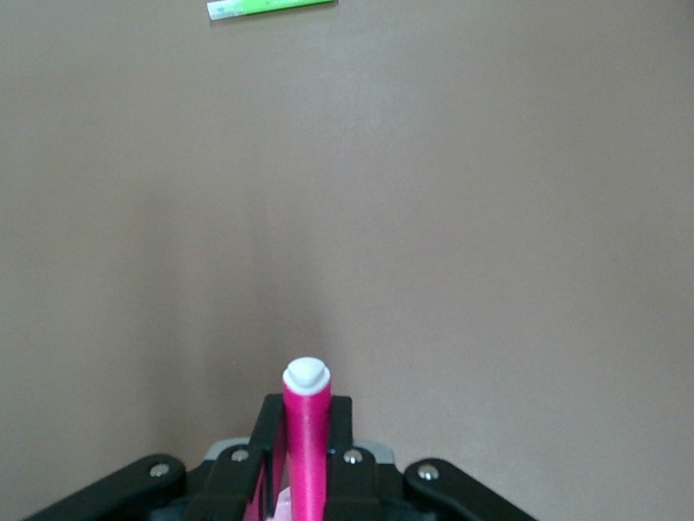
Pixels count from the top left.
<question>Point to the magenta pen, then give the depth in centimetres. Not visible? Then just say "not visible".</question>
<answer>307,443, 13.9 centimetres</answer>
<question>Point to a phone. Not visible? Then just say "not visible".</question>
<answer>not visible</answer>
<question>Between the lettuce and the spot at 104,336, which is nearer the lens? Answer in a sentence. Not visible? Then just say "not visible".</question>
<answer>not visible</answer>
